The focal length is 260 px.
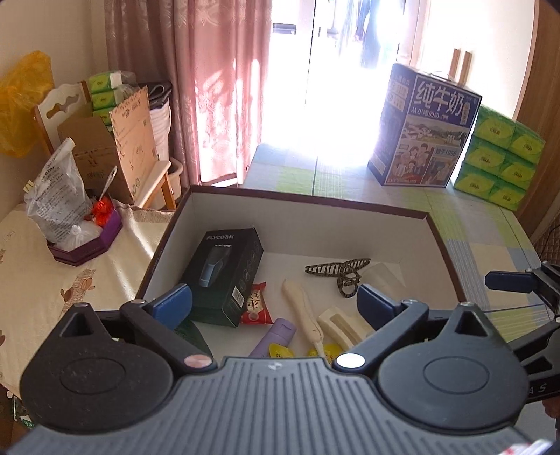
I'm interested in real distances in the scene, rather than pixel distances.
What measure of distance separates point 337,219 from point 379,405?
1.043ft

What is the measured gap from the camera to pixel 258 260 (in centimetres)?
35.3

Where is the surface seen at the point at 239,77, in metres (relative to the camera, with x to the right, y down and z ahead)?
(-0.195, -0.803, 1.278)

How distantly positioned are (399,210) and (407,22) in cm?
155.5

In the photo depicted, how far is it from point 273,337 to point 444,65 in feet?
4.139

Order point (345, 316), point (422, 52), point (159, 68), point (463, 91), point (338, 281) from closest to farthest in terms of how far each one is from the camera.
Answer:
point (345, 316) → point (338, 281) → point (463, 91) → point (422, 52) → point (159, 68)

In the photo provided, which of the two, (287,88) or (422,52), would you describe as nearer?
(422,52)

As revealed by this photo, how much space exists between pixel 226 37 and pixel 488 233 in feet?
4.759

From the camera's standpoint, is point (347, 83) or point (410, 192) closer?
point (410, 192)

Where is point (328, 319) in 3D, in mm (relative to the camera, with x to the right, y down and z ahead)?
(67, 120, 303)

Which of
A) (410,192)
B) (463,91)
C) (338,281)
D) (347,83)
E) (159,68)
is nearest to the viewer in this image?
(338,281)

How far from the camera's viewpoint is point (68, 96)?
32.02 inches

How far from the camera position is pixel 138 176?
1.002m

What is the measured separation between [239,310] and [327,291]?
13.6 centimetres

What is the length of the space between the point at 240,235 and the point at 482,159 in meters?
0.660

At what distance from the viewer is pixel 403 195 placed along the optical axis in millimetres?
556

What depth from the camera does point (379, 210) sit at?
0.336 metres

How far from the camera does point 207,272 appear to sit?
0.307 meters

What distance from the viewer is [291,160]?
2.046 ft

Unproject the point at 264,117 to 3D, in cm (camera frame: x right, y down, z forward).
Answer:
(-5.9, -61.5, 144.8)

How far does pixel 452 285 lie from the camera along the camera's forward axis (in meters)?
0.251

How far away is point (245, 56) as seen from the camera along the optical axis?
3.923ft

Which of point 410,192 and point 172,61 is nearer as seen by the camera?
point 410,192
